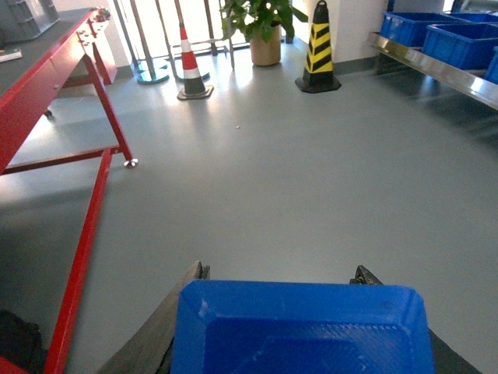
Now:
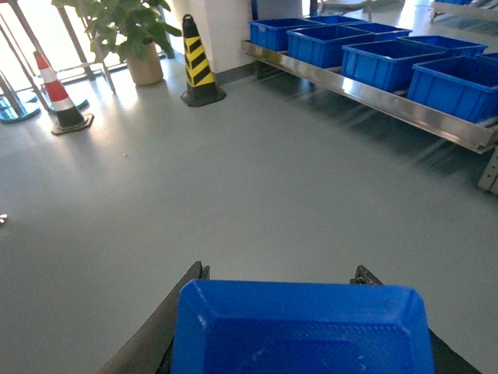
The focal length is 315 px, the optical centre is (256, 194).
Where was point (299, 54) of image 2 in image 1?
[436, 52]
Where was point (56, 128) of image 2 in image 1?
[181, 94]
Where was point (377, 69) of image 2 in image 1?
out of view
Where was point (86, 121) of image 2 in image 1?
[207, 91]
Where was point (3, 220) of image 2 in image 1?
[134, 163]
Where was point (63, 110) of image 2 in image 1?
[191, 78]
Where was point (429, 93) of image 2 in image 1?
out of view
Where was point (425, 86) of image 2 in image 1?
out of view
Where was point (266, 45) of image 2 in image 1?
[398, 39]
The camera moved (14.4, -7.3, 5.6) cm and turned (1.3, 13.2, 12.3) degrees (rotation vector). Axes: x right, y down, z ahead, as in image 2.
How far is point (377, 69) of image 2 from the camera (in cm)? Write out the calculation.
Same point in image 1: out of view, so can't triangulate
Estimated depth ≈ 162.4 cm
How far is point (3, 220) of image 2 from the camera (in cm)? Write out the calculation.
Same point in image 1: (134, 163)
Lens distortion: small
Without the rotation = (134, 163) rotated by (-1.3, -13.2, -12.3) degrees = (38, 205)
Disparity in x = 38 - 3 = 35 px
Pixels from centre = 38 - 256 = -218 px
Depth = (focal length · move right - pixels from centre · move ahead) / disparity = (315 · 14.4 - (-218) · 5.6) / 35 = (4536 - (-1220.8)) / 35 = 5756.8 / 35 = 164.5 cm
